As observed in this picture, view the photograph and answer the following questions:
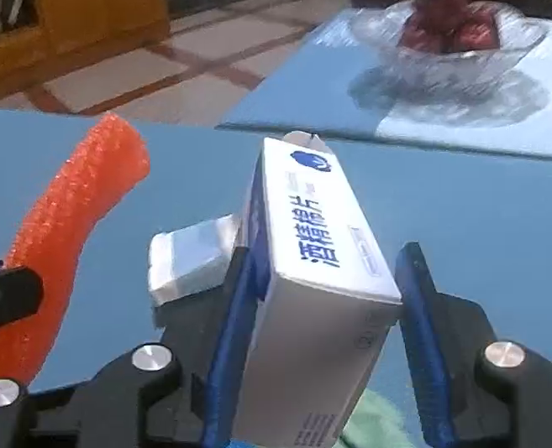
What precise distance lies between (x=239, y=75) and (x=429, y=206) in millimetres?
1922

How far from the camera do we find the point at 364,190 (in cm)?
49.1

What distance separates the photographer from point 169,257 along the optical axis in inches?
15.70

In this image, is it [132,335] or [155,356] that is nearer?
[155,356]

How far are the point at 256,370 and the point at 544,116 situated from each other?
1.912 feet

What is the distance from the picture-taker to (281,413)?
0.121 metres

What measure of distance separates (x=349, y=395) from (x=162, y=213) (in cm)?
40.8

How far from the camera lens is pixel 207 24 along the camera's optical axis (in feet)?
9.950

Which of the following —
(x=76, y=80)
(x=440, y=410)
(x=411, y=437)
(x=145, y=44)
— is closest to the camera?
(x=440, y=410)

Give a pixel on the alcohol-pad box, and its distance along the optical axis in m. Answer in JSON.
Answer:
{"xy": [318, 294], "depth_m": 0.107}

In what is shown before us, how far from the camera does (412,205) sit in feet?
1.510

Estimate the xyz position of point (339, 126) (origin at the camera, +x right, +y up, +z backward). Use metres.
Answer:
(0.076, 0.116, -0.603)

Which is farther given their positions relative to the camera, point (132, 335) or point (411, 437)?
point (132, 335)

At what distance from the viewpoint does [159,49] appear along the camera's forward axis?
2720mm

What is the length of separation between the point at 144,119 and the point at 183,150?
1463 mm

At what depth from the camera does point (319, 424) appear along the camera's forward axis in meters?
0.123

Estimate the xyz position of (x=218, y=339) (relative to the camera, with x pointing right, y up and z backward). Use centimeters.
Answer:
(-1.0, -2.1, -9.2)

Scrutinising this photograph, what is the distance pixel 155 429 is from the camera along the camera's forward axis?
0.074 m
